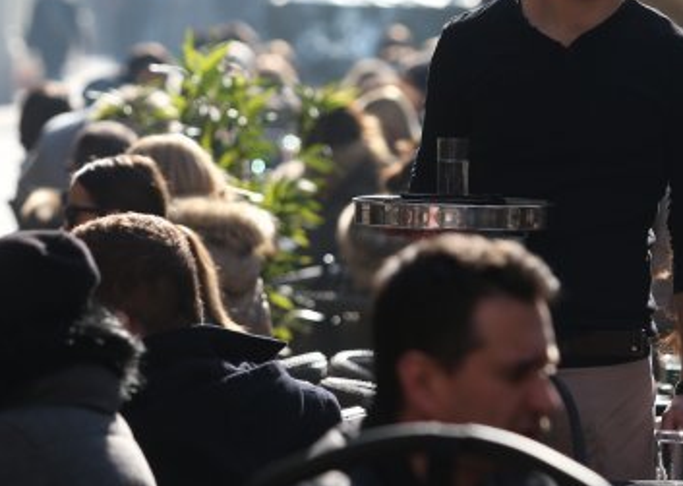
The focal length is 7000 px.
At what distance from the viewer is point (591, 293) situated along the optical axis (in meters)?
13.7

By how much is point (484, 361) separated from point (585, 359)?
15.4ft

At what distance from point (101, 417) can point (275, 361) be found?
10.6 ft

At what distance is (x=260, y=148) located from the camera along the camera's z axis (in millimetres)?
24703

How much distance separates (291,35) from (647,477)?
5341cm

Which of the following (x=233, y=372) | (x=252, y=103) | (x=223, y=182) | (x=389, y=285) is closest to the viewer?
(x=389, y=285)

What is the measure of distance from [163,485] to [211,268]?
1267 millimetres

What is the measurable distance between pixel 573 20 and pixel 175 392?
44.5 inches

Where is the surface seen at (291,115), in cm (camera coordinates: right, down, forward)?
(-21, -53, 2919)

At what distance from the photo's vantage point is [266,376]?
537 inches

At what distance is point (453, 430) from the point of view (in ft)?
27.6

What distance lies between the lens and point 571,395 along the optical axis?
13725 mm

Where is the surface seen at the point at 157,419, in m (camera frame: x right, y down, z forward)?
(-0.35, 0.34, 13.35)

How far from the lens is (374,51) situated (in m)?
67.1

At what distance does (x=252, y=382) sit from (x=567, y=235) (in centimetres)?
69

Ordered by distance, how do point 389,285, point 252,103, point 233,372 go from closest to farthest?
point 389,285, point 233,372, point 252,103

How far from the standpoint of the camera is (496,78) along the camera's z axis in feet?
45.1

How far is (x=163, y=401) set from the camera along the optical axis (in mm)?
13331

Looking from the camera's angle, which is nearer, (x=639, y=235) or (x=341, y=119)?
(x=639, y=235)

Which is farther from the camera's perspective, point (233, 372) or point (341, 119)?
point (341, 119)

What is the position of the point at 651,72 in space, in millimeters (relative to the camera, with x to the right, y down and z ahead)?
(604, -332, 13682)

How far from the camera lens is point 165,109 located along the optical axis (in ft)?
80.8

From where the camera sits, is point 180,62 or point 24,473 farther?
point 180,62
